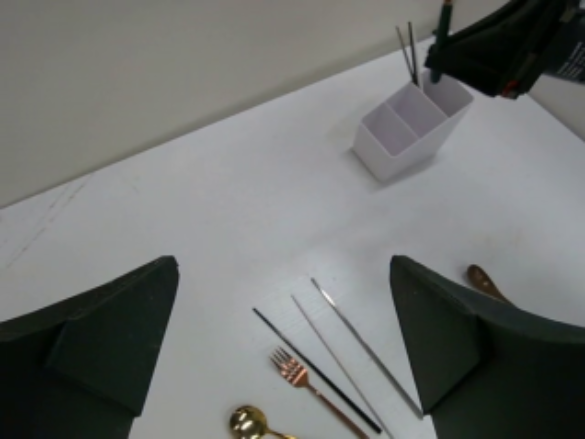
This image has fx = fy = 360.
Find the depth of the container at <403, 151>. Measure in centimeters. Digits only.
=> 55.6
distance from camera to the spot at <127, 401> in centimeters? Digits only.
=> 10.7
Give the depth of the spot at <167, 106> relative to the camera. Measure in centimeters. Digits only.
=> 57.8
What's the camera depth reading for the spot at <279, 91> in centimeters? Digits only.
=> 71.2
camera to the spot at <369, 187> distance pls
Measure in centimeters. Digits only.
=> 62.2
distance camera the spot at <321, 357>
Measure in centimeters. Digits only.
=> 48.6
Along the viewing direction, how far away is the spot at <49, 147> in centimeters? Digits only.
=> 51.1
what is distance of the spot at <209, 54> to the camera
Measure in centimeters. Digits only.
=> 54.6
